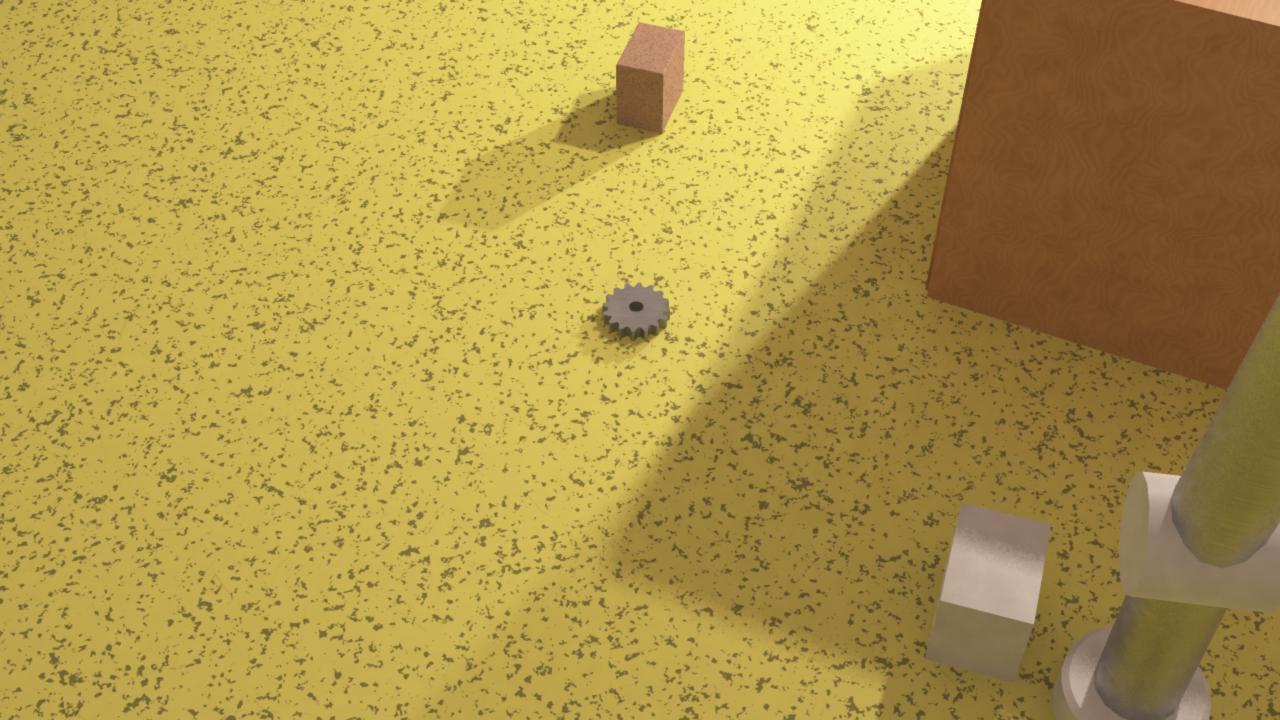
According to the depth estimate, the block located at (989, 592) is 3 ft from the camera.
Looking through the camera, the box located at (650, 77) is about 4 ft away.
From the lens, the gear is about 4 ft away.
